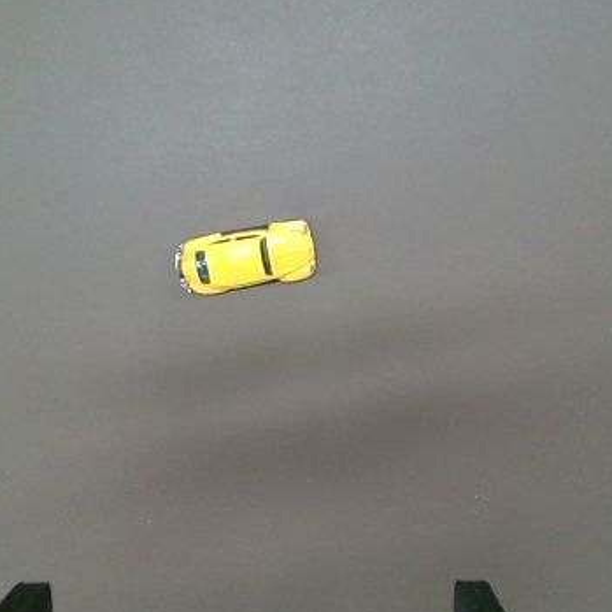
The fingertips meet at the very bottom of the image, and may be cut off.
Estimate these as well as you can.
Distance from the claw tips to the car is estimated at 377 millimeters.
